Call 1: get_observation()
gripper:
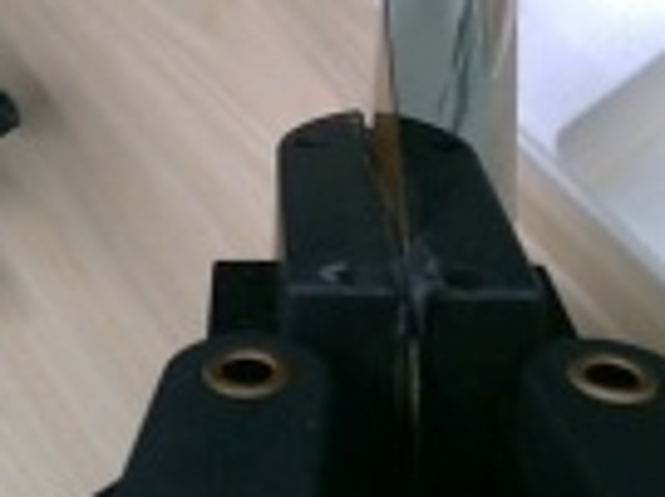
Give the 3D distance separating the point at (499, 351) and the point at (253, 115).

35.2 cm

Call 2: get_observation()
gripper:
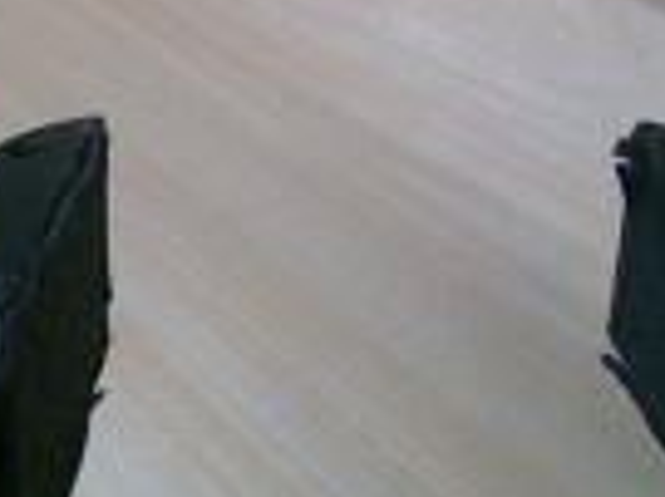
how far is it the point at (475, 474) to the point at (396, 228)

4.9 cm

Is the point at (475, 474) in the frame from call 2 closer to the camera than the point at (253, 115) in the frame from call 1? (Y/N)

Y

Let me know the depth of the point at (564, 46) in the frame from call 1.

41.6 cm

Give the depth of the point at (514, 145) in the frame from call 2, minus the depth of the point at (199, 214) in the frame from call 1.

-19.7 cm

